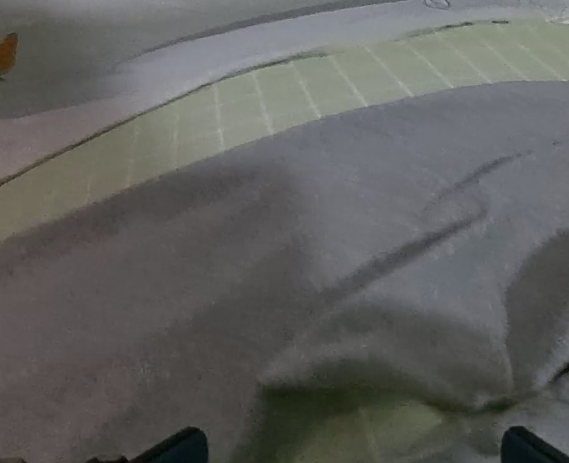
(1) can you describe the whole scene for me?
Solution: a large gray piece of fabric with a few folds covers most of the view, lying on a light green surface with pale lines. along the top there's a whitish-gray material with a small orange patch at the left edge. dark gripper tips poke in at the bottom.
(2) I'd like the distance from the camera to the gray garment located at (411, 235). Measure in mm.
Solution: 225 millimeters
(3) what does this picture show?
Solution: a rumpled gray cloth lying on a pale green surface with light lines, with dark gripper tips at the bottom edge.
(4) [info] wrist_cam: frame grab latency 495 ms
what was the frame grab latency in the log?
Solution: 495 ms
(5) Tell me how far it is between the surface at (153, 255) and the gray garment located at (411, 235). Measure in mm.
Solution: 143 millimeters
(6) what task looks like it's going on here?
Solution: it looks like the gripper is about to handle or fold a piece of gray fabric.
